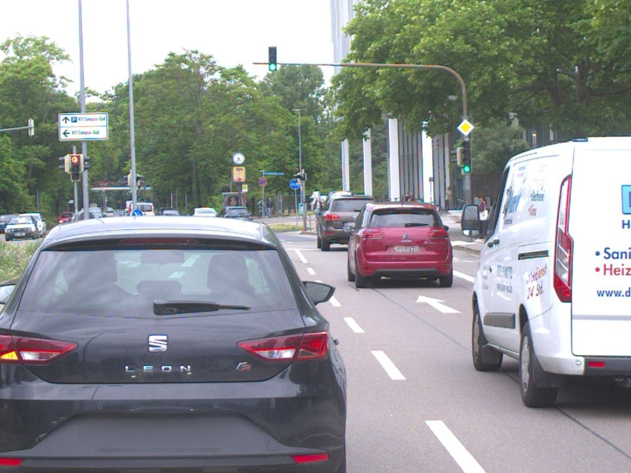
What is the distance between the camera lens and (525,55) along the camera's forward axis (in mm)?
61338

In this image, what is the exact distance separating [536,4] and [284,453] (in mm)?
56358

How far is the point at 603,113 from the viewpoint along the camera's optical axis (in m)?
65.5

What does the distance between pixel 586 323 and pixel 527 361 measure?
2.28 m

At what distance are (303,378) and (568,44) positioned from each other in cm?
5809

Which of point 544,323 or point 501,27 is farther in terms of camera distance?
point 501,27

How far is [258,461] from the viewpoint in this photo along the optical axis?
289 inches

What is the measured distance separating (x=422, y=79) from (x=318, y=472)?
188 ft

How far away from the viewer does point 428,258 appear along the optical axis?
107ft

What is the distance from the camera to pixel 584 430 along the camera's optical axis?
40.6 feet

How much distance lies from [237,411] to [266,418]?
148 millimetres

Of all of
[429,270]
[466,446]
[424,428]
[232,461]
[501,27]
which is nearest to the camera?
[232,461]

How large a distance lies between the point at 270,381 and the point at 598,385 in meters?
5.16

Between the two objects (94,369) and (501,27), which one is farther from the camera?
(501,27)

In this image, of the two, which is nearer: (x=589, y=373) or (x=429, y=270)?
(x=589, y=373)

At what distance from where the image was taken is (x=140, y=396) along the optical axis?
24.1ft

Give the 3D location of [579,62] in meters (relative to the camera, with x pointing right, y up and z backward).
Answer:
(9.87, 6.47, -67.65)

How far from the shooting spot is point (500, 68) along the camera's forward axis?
61.5m

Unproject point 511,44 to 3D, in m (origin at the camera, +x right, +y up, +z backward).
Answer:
(6.65, 6.46, -61.43)

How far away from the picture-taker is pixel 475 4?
62442 millimetres

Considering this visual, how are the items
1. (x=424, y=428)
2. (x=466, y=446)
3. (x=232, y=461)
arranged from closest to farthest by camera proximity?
(x=232, y=461) → (x=466, y=446) → (x=424, y=428)

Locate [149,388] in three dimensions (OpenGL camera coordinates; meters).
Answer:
(-0.67, -0.61, -7.28)

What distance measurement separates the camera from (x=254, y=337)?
24.9 feet
